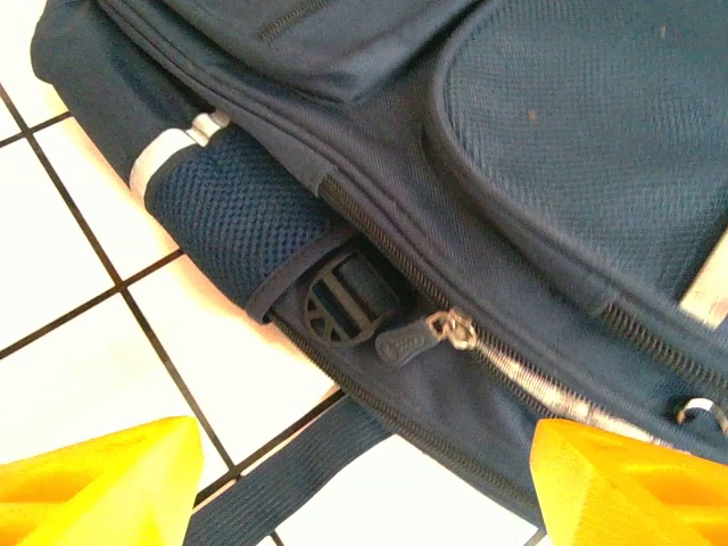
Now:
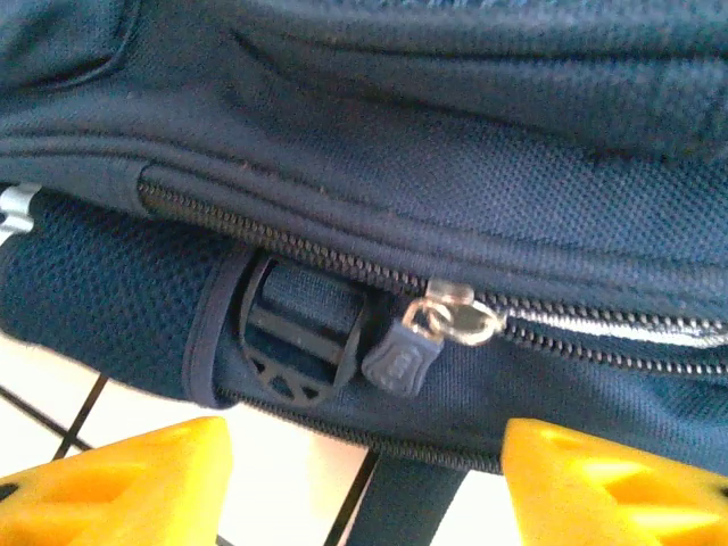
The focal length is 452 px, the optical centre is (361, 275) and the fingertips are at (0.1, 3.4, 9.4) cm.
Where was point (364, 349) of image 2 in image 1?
[382, 329]
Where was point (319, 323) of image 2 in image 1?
[363, 301]
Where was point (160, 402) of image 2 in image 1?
[214, 297]
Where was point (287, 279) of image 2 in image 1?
[360, 266]
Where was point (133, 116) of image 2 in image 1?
[341, 139]
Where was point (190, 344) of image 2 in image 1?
[276, 272]
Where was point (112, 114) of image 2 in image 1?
[328, 130]
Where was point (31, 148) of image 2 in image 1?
[267, 117]
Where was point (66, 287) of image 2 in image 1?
[213, 201]
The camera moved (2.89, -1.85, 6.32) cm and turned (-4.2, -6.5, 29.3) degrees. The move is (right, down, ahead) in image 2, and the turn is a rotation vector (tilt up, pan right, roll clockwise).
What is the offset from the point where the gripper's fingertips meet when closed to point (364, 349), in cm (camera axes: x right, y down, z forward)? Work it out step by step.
Match in image 1: (382, 329)
Lens distortion: small
Without the rotation = (382, 329) rotated by (4.2, 6.5, -29.3) degrees = (447, 267)
Disparity in x = 447 - 364 = 83 px
Pixels from centre = 447 - 361 = 86 px
Depth = (focal length × move right - pixels from centre × move ahead) / disparity = (452 × 2.89 - 86 × 6.32) / 83 = (1306.28 - 543.52) / 83 = 762.76 / 83 = 9.2 cm
Right of the camera = (x - centre x) × depth / focal length = (364 - 361) × 9.2 / 452 = 0.1 cm
Down from the camera = (y - centre y) × depth / focal length = (349 - 275) × 9.2 / 452 = 1.5 cm
From the fingertips = (right, down, depth) - fingertips = (0.1, 1.5, 9.2) - (0.1, 3.4, 9.4) = (0.0, -1.9, -0.2) cm
Between the fingers? maybe
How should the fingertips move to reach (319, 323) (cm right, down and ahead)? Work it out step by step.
Match in image 1: (363, 301)
Lens distortion: small
Without the rotation = (363, 301) rotated by (4.2, 6.5, -29.3) degrees = (417, 252)
Disparity in x = 417 - 319 = 98 px
Pixels from centre = 417 - 361 = 56 px
Depth = (focal length × move right - pixels from centre × move ahead) / disparity = (452 × 2.89 - 56 × 6.32) / 98 = (1306.28 - 353.92) / 98 = 952.36 / 98 = 9.7 cm
Right of the camera = (x - centre x) × depth / focal length = (319 - 361) × 9.7 / 452 = -0.9 cm
Down from the camera = (y - centre y) × depth / focal length = (323 - 275) × 9.7 / 452 = 1.0 cm
From the fingertips = (right, down, depth) - fingertips = (-0.9, 1.0, 9.7) - (0.1, 3.4, 9.4) = (-1.0, -2.4, 0.3) cm
Between the fingers? no
